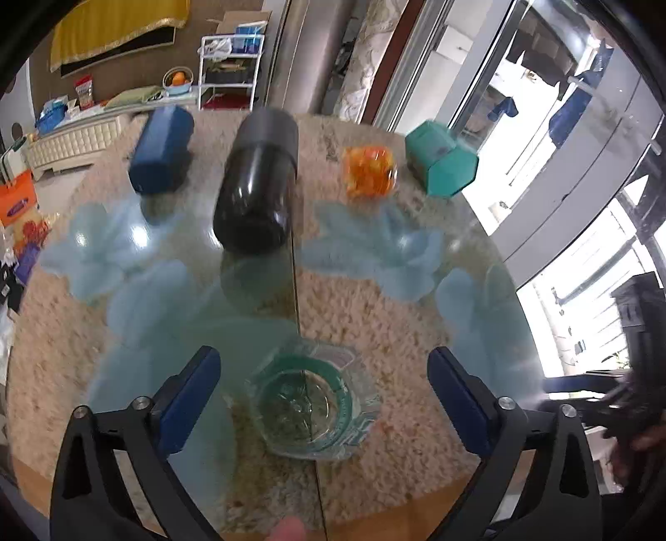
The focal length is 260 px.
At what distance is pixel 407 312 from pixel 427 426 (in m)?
0.11

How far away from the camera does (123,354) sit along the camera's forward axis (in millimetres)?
145

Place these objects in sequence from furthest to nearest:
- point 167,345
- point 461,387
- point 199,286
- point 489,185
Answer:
point 489,185 → point 199,286 → point 167,345 → point 461,387

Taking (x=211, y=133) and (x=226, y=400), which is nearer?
(x=226, y=400)

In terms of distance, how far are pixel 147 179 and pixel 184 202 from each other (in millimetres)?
54

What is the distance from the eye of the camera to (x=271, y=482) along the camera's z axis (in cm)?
12.9

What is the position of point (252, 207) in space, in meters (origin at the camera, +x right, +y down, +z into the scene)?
(-0.055, -0.052, 0.177)

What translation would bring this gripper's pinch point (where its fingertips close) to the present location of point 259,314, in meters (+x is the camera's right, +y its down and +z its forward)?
(-0.053, -0.005, 0.066)

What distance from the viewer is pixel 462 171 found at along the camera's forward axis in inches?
12.97

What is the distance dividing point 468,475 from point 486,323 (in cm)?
17.3

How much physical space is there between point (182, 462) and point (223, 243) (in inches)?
6.82

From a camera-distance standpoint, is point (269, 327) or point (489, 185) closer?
point (269, 327)

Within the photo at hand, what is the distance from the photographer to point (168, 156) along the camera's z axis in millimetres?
209

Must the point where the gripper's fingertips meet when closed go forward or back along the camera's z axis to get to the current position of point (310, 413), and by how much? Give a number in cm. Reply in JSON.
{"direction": "forward", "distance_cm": 3.4}

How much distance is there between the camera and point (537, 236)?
18.34 inches

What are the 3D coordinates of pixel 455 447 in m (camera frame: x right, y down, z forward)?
(0.113, 0.150, 0.168)

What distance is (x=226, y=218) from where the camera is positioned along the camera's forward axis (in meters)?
0.18

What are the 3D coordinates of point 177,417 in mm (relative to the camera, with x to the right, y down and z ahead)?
(-50, 47, 66)

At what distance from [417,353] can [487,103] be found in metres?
1.63

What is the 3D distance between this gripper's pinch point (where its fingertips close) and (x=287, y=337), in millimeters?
70

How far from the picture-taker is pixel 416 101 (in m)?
1.14

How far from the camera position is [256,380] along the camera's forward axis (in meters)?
0.17

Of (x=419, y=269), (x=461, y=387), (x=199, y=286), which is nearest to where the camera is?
(x=461, y=387)

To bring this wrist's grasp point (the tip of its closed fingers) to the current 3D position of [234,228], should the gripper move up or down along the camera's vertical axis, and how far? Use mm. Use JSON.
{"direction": "up", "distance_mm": 71}

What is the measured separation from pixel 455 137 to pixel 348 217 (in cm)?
22.3

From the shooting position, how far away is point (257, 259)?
0.735 ft
